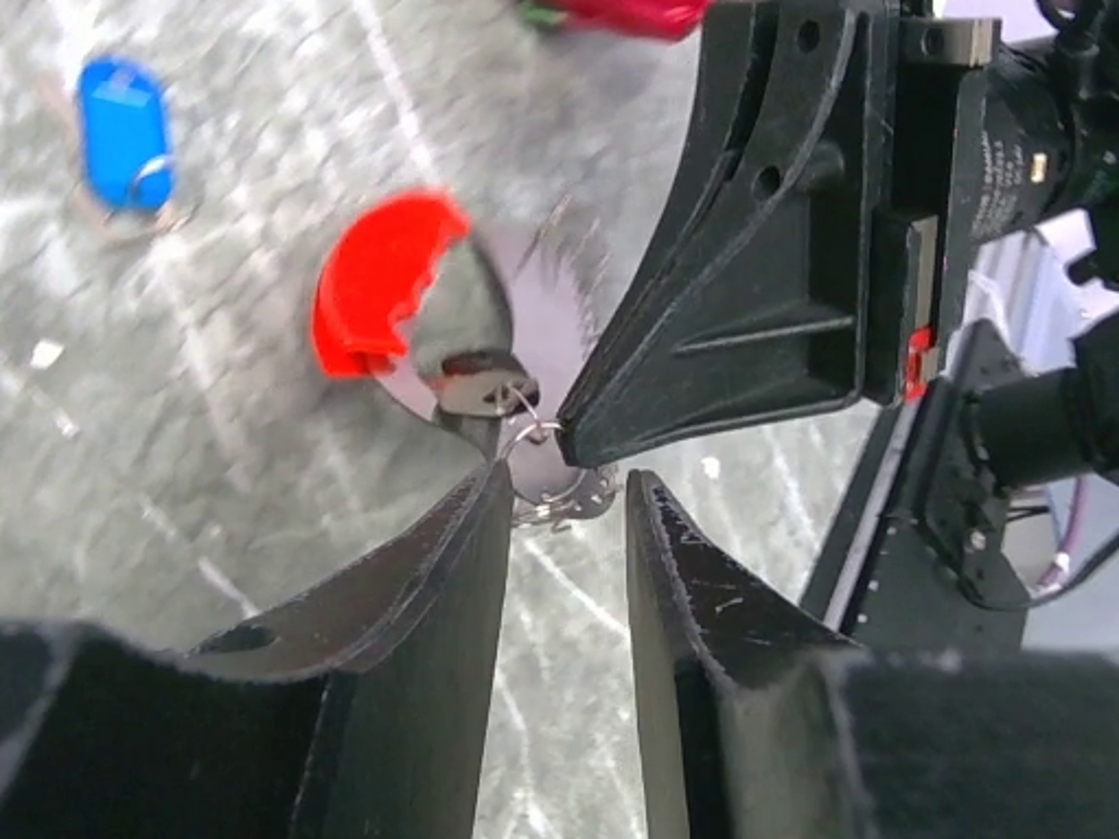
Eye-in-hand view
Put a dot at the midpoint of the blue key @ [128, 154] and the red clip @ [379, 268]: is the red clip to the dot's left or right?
right
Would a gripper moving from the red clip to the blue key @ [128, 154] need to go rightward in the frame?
no
